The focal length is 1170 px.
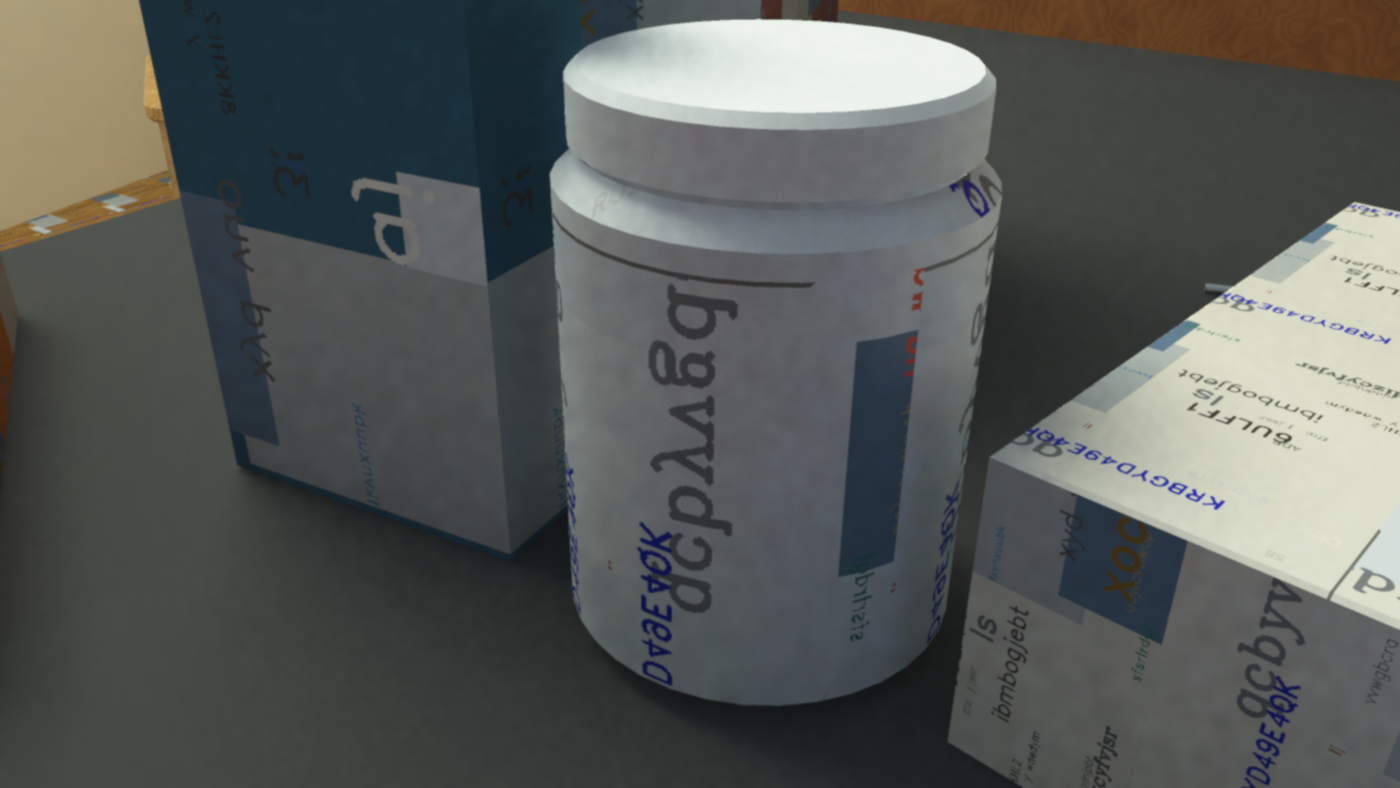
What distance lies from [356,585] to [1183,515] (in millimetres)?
172

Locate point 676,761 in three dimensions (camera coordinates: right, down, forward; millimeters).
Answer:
(-4, 67, 214)

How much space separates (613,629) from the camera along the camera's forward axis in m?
0.23

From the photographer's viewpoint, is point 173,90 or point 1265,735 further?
point 173,90

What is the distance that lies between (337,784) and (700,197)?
0.12 meters

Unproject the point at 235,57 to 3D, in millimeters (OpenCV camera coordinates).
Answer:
(-95, -69, 240)

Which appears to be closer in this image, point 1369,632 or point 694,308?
point 1369,632

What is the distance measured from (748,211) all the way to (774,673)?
0.287ft

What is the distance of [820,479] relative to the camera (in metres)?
0.20

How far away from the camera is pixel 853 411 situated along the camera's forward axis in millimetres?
191

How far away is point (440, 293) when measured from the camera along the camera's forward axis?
24.0 centimetres

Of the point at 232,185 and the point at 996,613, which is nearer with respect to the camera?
the point at 996,613

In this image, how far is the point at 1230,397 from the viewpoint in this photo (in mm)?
205

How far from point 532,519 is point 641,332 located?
9.4cm

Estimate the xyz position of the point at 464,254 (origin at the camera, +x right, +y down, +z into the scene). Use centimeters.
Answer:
(-4.7, -2.8, 23.3)

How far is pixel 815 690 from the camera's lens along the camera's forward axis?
8.58 inches

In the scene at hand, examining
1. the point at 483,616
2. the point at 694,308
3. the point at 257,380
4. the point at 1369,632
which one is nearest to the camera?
the point at 1369,632

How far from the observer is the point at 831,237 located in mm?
177

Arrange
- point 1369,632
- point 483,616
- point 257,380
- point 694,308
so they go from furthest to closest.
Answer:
point 257,380 > point 483,616 > point 694,308 > point 1369,632

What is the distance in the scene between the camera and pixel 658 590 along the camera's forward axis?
21.3 cm

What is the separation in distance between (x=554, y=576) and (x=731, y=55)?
0.12 metres

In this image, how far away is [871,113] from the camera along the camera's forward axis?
17.2cm

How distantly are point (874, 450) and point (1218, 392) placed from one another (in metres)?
0.06
